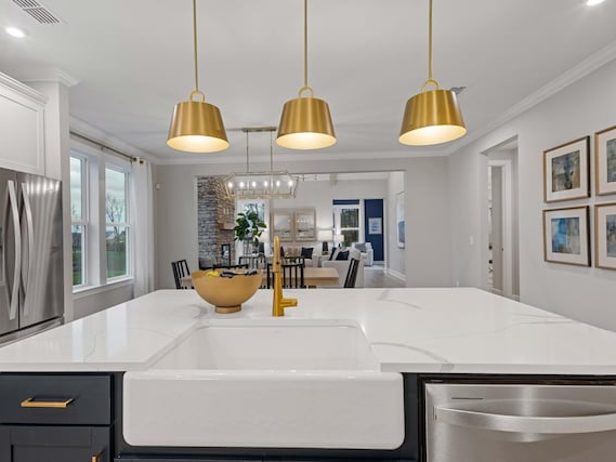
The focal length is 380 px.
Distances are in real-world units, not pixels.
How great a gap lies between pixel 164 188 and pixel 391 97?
415cm

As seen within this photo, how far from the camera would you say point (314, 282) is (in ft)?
13.9

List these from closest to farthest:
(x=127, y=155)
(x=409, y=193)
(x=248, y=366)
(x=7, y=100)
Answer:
(x=248, y=366) < (x=7, y=100) < (x=127, y=155) < (x=409, y=193)

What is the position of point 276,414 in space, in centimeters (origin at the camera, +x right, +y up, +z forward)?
(-8, -45, 93)

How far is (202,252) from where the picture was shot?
7.38 metres

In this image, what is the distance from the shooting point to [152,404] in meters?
0.93

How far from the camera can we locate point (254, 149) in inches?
228

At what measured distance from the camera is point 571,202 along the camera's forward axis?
10.8ft

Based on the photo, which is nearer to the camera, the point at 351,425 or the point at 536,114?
the point at 351,425

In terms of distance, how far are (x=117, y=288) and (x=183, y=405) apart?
456 cm

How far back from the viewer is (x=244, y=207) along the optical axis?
11.9 metres

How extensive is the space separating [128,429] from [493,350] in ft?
3.22

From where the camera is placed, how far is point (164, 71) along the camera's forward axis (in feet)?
9.91

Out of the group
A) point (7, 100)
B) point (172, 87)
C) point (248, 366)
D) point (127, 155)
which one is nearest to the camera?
point (248, 366)

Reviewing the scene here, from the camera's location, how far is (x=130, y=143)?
5.19 m

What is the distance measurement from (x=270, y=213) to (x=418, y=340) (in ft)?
35.5

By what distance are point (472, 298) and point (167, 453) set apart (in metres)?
1.52

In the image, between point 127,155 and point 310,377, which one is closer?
point 310,377

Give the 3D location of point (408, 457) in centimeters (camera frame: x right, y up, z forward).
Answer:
(25, -57, 97)

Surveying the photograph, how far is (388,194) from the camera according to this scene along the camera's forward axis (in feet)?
37.1

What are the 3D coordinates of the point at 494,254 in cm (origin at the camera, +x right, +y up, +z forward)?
(323, -41, 670)

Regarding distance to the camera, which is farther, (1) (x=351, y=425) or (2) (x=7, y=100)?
(2) (x=7, y=100)

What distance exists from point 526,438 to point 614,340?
49cm
